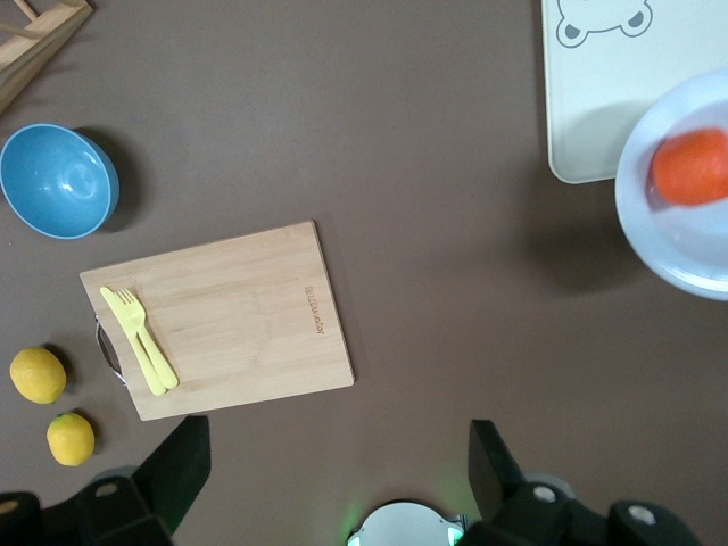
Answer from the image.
axial distance tip to the orange at [691, 165]: 27.4cm.
gripper-frame up/down to the orange at [691, 165]: Up 14.8cm.
L/R of the orange at [691, 165] w.r.t. gripper: Right.
